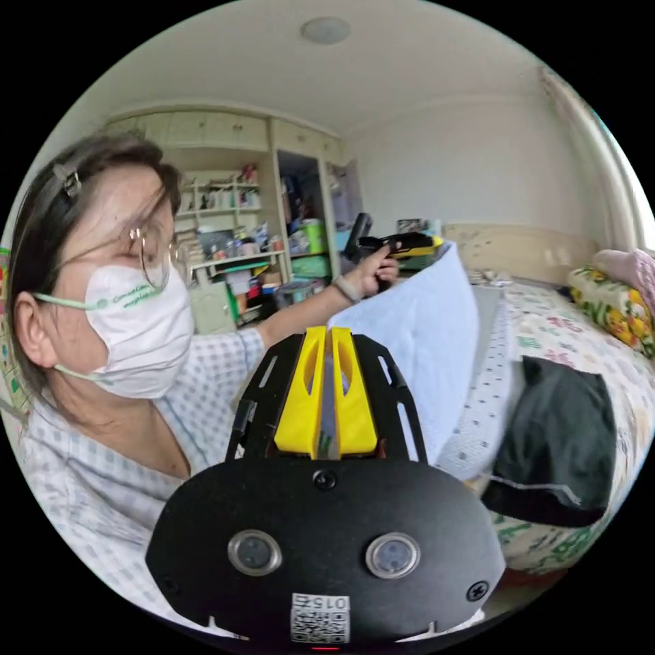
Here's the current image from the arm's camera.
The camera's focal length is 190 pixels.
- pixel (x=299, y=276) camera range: 2.95 meters.
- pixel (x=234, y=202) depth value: 2.31 meters.
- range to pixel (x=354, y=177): 2.80 meters.
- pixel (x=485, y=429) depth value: 0.26 meters.
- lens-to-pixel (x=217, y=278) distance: 2.31 meters.
